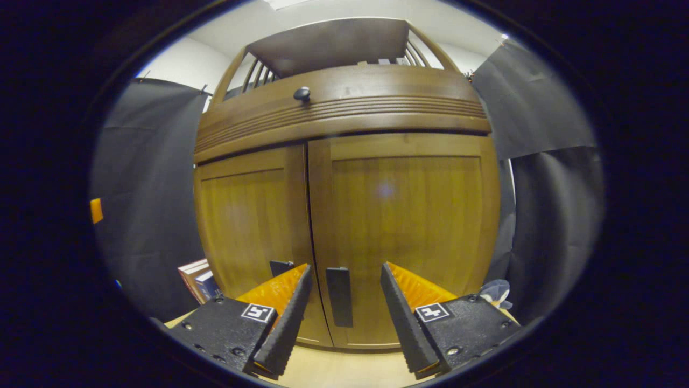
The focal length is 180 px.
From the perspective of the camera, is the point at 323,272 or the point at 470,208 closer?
the point at 470,208

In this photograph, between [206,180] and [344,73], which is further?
[206,180]

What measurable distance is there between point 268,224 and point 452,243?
10.45 inches

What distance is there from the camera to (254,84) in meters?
0.406

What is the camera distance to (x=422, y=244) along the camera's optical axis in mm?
204

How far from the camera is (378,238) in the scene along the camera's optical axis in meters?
0.214

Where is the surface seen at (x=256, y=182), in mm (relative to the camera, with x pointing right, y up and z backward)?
(-133, 25, -232)

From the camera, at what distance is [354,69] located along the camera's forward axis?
0.195 m

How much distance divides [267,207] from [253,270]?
0.143 m

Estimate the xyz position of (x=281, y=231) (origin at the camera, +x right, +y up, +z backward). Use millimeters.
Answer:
(-92, -55, -232)

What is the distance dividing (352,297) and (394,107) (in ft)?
1.021

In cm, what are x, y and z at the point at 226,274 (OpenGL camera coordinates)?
(-25.0, -18.1, -26.5)

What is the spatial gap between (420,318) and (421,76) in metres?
0.313

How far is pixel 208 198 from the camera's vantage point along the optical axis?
0.247 meters

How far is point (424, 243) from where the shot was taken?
204mm

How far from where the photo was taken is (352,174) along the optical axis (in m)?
0.211

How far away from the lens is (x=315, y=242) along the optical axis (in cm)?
22.8

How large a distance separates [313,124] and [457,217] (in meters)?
0.234

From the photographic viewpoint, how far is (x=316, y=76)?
7.97 inches

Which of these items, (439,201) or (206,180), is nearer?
(439,201)

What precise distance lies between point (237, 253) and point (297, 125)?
26.1 cm
